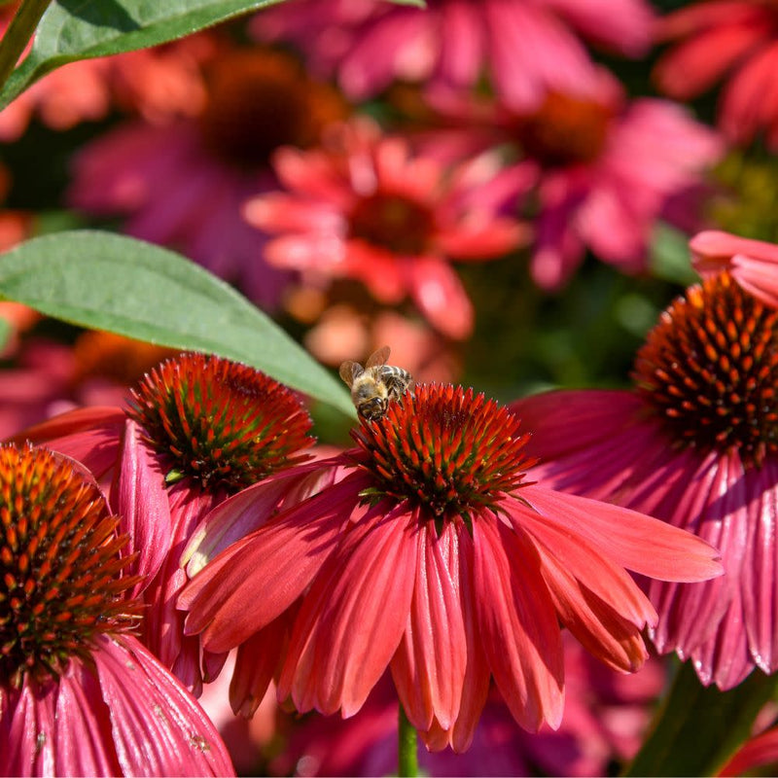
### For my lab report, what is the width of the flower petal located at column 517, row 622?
0.013 m

